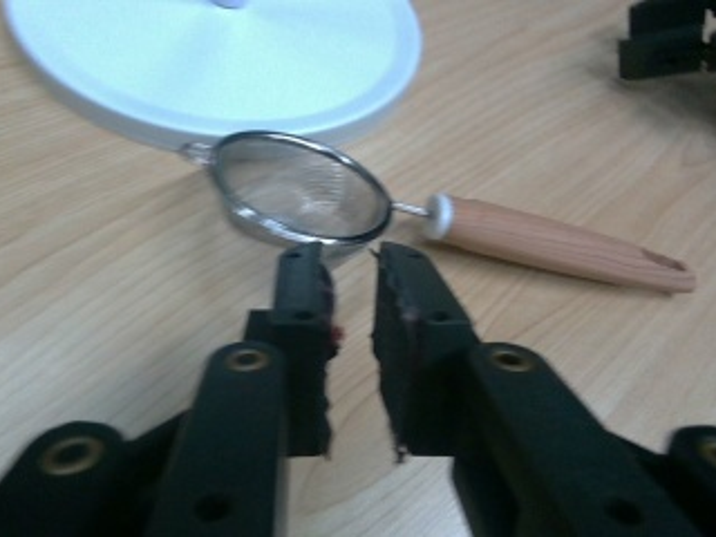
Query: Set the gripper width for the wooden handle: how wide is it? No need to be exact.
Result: Roughly 2 centimetres.
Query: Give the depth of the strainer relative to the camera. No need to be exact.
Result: About 20 centimetres from the camera.
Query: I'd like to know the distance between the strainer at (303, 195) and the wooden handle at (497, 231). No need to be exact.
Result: Roughly 8 centimetres in a straight line.
